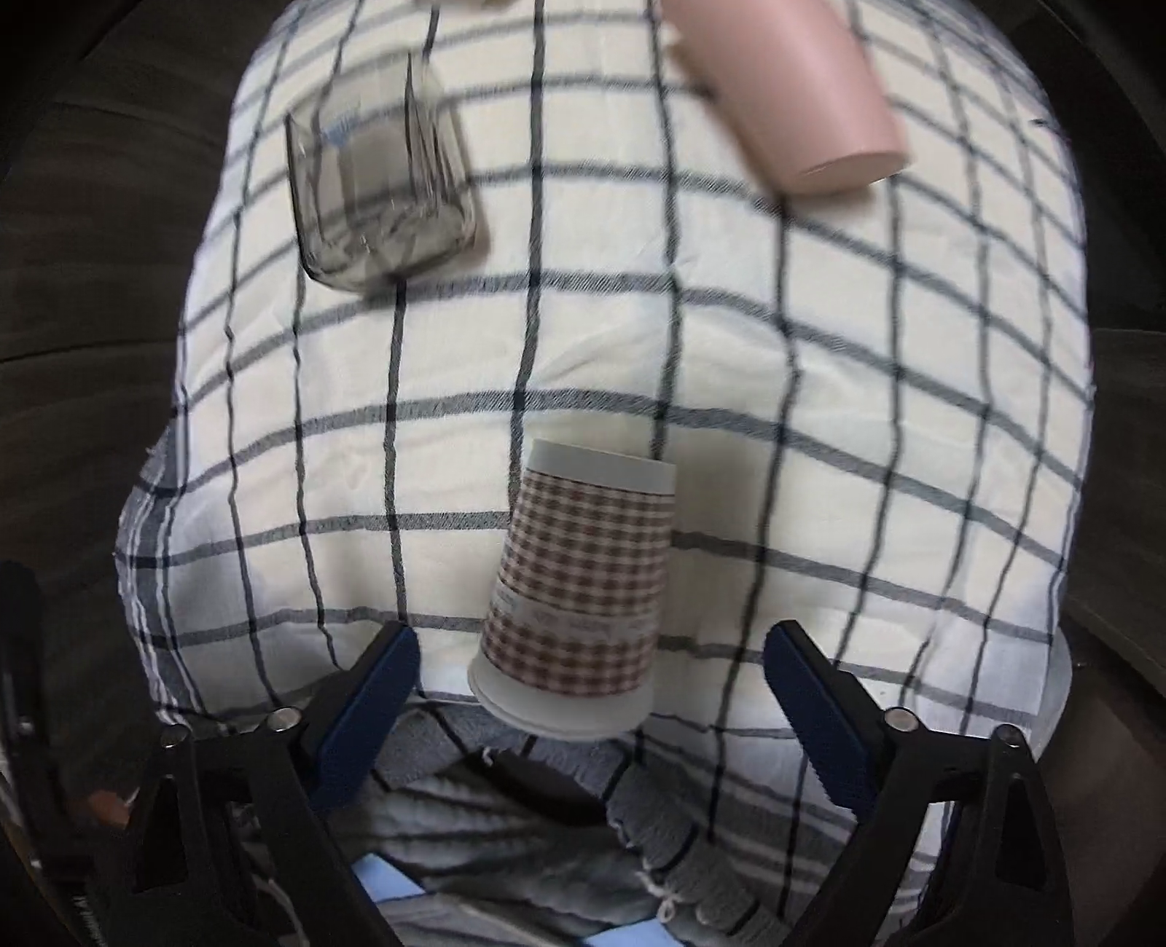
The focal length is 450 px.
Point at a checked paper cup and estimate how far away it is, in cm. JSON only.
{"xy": [584, 591], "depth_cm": 13.4}
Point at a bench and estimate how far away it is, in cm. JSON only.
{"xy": [839, 409], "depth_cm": 16.7}
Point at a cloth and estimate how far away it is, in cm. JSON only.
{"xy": [452, 467], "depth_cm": 19.0}
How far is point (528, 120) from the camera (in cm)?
14.6
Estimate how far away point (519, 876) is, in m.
0.234
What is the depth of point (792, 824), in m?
0.227
